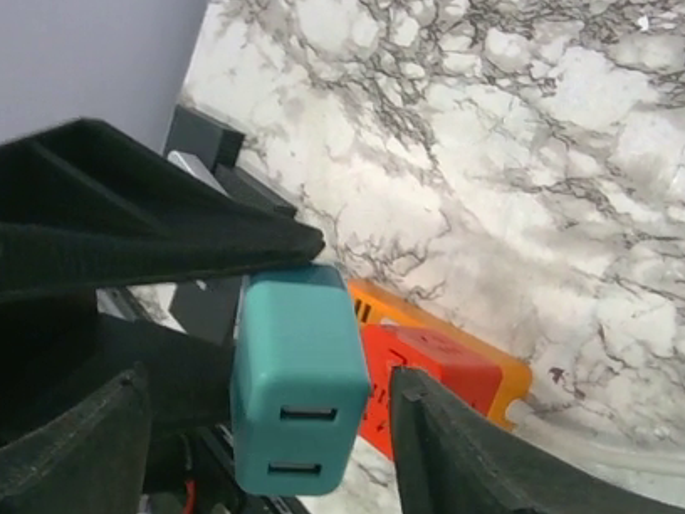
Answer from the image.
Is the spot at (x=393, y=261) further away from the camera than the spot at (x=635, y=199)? yep
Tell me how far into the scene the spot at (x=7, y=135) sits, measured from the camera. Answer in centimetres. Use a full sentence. In camera coordinates, the spot at (x=7, y=135) has a depth of 68.3 cm.
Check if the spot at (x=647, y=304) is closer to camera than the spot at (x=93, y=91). yep
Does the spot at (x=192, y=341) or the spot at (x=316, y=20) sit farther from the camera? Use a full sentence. Between the spot at (x=192, y=341) and the spot at (x=316, y=20), the object deeper in the scene is the spot at (x=316, y=20).
